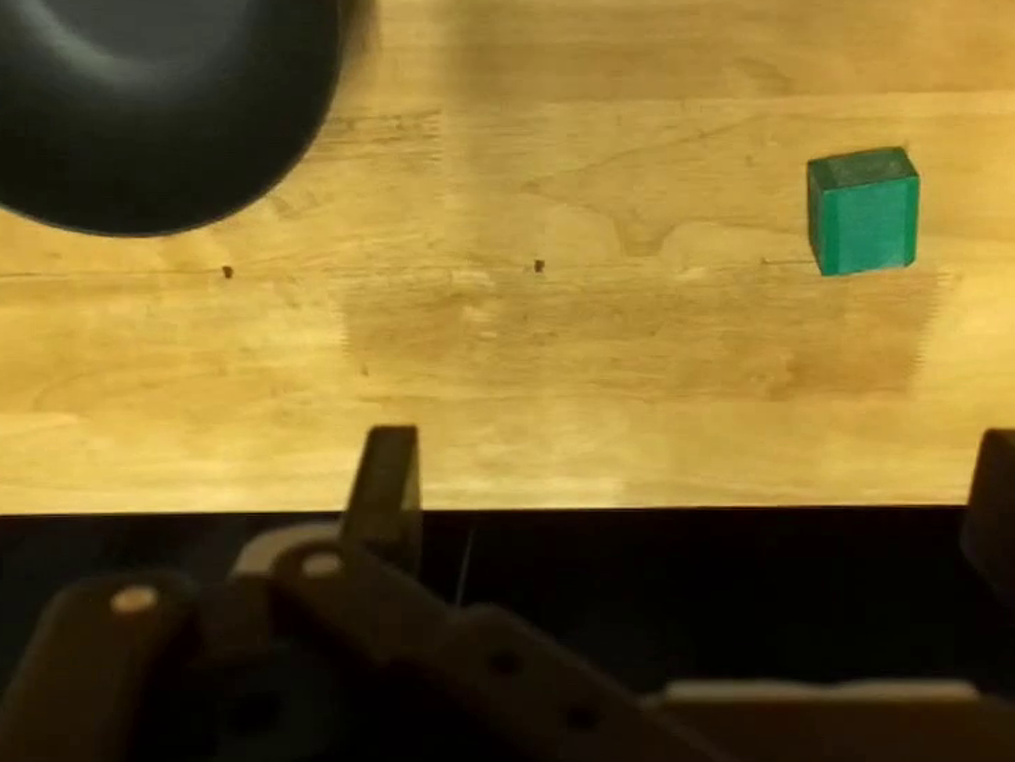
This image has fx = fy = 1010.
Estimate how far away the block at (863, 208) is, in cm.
39.7
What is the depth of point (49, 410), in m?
0.505
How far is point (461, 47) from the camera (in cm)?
39.2
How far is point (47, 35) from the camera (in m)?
0.390
